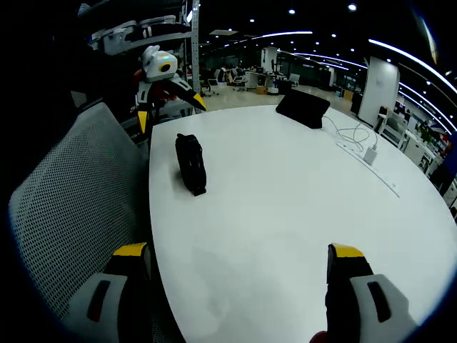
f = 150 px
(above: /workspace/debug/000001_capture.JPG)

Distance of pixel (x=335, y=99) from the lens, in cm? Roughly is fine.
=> About 445 cm
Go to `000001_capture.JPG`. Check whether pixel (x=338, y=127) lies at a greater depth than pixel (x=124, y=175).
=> Yes
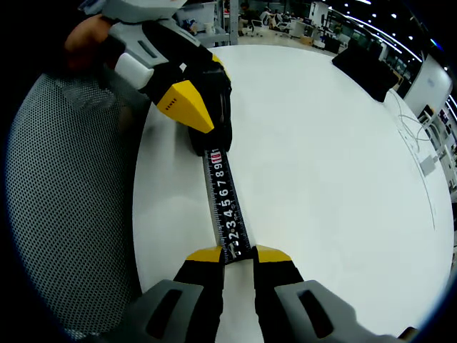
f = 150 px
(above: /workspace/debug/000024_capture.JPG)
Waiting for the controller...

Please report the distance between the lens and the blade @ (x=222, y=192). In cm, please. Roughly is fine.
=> About 14 cm
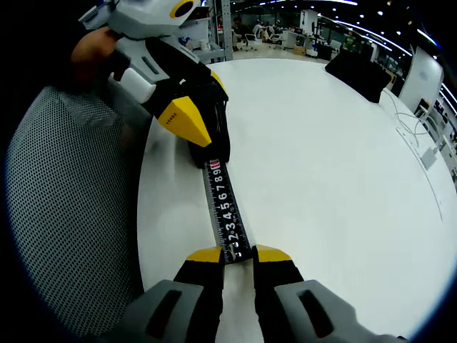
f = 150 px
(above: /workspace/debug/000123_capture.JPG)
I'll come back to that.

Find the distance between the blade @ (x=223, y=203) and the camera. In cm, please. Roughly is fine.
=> About 14 cm
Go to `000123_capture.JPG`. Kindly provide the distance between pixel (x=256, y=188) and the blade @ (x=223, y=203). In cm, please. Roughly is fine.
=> About 4 cm
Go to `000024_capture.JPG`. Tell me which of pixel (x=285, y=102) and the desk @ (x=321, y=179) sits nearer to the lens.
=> The desk @ (x=321, y=179)
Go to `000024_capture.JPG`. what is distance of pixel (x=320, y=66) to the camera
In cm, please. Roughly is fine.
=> About 31 cm
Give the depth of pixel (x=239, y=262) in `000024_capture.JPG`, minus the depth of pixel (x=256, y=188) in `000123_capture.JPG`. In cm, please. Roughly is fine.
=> -4 cm
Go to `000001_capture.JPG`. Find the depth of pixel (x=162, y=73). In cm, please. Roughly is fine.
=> About 25 cm
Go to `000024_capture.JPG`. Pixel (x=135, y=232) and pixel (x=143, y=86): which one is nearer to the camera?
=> Pixel (x=143, y=86)
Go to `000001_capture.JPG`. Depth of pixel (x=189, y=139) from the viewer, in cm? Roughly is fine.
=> About 27 cm
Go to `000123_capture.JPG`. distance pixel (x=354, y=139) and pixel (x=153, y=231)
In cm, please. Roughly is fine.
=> About 32 cm
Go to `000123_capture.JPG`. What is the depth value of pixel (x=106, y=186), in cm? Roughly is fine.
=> About 14 cm
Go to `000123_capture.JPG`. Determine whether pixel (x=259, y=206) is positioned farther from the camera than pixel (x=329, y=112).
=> No
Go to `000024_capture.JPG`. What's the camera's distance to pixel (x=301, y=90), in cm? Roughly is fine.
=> About 23 cm
